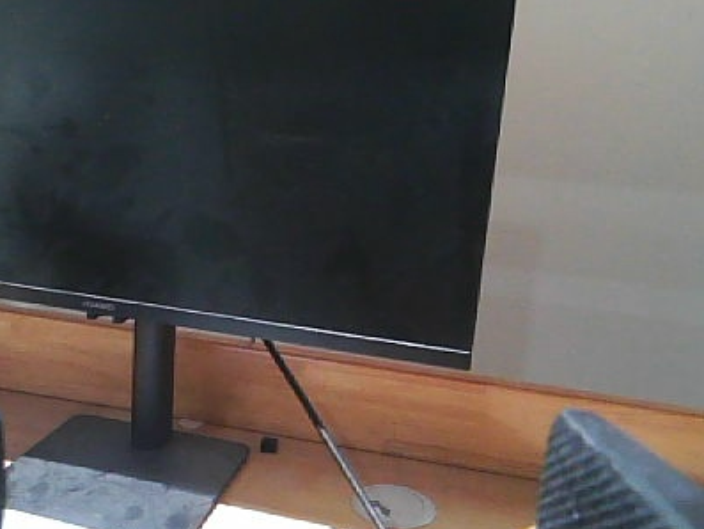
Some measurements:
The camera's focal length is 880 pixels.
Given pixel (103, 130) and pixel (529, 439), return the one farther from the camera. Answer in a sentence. Between pixel (103, 130) and pixel (529, 439), the greater distance from the camera belongs to pixel (529, 439).
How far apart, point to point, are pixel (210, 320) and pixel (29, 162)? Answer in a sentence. A straight line from pixel (210, 320) to pixel (29, 162) would be 179 mm long.
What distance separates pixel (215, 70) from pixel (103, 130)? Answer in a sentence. A straight line from pixel (215, 70) to pixel (103, 130) would be 98 mm long.
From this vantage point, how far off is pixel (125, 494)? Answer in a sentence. The camera is separated from pixel (125, 494) by 654 mm.
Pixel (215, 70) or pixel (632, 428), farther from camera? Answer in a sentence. When pixel (215, 70) and pixel (632, 428) are compared by camera distance, the farther is pixel (632, 428).
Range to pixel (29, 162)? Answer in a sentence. Pixel (29, 162) sits 630 mm from the camera.
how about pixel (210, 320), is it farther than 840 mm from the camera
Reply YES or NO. NO
